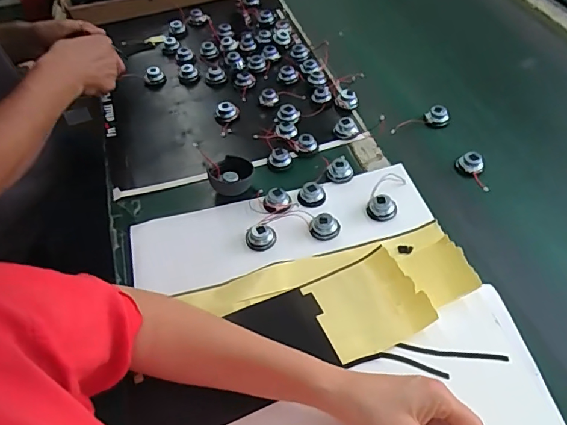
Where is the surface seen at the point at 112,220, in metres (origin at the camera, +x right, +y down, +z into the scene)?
(-0.231, 0.011, 0.623)

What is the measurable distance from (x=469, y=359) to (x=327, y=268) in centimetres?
17.4

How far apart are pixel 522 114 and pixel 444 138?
0.14 m

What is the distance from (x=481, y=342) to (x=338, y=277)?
160mm

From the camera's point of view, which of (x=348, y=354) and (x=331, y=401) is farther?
(x=348, y=354)

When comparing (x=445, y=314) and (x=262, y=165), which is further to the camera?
(x=262, y=165)

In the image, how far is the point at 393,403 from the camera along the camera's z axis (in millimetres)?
366

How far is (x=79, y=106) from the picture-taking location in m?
1.72

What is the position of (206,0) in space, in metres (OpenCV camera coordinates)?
(-0.166, -0.456, 1.032)

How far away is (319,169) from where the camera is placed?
0.65 metres

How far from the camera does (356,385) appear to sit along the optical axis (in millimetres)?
376

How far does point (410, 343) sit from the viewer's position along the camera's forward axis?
468 mm

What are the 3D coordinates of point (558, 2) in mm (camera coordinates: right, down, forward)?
(516, -392, 920)

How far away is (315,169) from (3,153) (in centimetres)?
38.8

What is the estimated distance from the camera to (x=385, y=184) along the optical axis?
0.61 m

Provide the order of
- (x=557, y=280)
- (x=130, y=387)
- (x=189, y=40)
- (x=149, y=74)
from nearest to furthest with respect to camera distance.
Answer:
1. (x=130, y=387)
2. (x=557, y=280)
3. (x=149, y=74)
4. (x=189, y=40)

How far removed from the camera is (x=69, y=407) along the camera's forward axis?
25.9 cm

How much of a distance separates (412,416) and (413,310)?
0.447 ft

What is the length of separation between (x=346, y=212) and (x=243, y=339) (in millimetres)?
248

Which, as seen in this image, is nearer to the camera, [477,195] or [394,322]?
[394,322]

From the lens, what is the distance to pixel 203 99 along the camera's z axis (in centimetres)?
78.3

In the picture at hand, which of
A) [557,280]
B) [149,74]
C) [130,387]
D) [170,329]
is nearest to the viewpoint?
[170,329]

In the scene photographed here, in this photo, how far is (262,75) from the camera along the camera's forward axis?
82.7 centimetres
